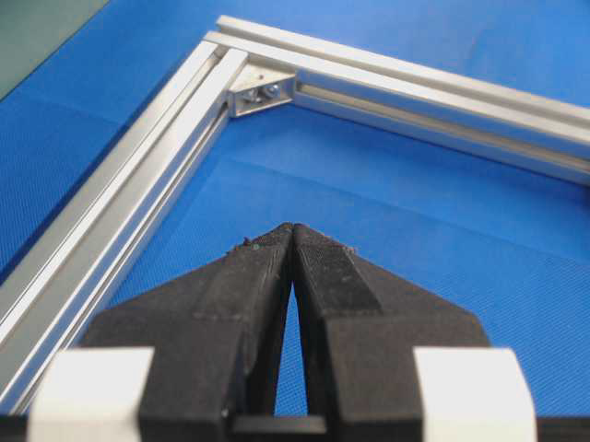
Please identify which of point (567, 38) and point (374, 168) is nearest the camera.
Point (374, 168) sits closer.

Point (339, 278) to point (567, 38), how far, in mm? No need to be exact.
Estimated: 400 millimetres.

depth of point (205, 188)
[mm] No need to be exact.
That's 303 millimetres.

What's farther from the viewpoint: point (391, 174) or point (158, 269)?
The more distant is point (391, 174).

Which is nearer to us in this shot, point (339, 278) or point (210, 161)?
That's point (339, 278).

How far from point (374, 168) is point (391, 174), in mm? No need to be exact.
I'd say 9 millimetres.

